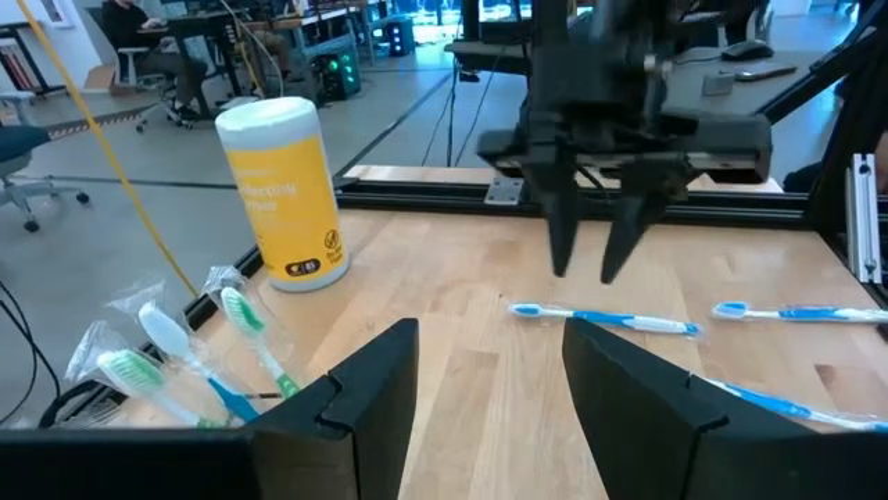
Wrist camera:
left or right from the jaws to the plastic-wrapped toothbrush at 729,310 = right
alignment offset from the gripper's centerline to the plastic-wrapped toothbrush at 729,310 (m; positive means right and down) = (0.28, 0.16)
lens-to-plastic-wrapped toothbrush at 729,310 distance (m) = 0.46
